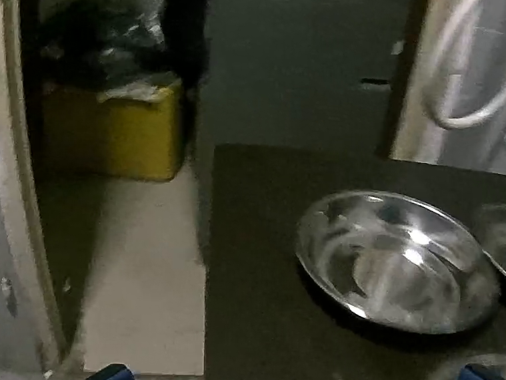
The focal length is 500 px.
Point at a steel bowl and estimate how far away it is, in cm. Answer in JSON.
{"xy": [395, 260], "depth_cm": 42.5}
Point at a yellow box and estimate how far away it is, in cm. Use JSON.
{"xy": [114, 133], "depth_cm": 164.7}
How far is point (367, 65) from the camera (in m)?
1.14
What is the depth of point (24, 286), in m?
0.94
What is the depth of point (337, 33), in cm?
107.7
